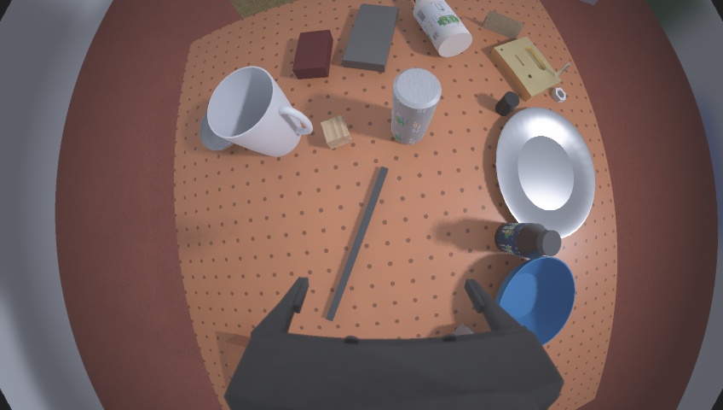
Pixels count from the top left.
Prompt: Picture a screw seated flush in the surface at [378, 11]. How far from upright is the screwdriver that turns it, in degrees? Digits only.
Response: 0

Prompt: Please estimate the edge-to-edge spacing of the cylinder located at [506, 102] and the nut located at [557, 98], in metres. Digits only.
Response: 0.117

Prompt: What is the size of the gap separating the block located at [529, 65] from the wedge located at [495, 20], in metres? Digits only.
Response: 0.011

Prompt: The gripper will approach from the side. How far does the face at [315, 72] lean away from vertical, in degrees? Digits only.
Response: 2

